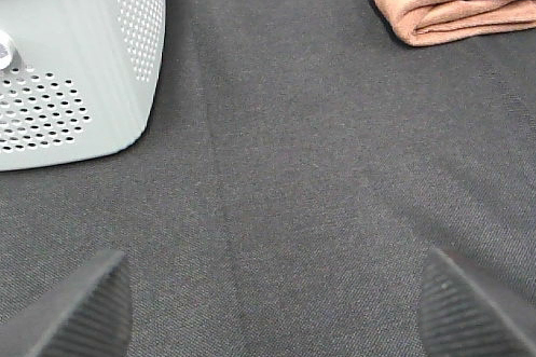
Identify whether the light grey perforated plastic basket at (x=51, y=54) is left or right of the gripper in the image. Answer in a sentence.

Relative to the gripper, the light grey perforated plastic basket at (x=51, y=54) is on the left.

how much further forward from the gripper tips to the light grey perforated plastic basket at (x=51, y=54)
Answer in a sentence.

The axial distance from the jaws to the light grey perforated plastic basket at (x=51, y=54) is 26.7 cm.

